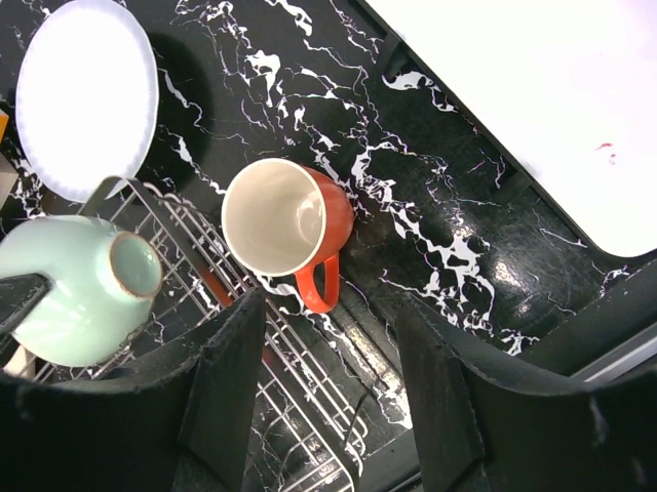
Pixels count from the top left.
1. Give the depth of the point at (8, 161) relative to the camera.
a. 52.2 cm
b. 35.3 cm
a. 52.2 cm
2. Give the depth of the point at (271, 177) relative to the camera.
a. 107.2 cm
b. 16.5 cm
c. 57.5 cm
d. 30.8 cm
d. 30.8 cm
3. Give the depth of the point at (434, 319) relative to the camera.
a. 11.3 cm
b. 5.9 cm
a. 11.3 cm
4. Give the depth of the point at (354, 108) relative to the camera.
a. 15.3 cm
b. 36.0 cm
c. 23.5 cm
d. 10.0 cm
b. 36.0 cm
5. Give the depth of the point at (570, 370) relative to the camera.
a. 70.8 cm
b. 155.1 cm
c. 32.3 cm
c. 32.3 cm
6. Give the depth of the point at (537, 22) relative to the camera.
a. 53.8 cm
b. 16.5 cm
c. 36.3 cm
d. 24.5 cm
d. 24.5 cm
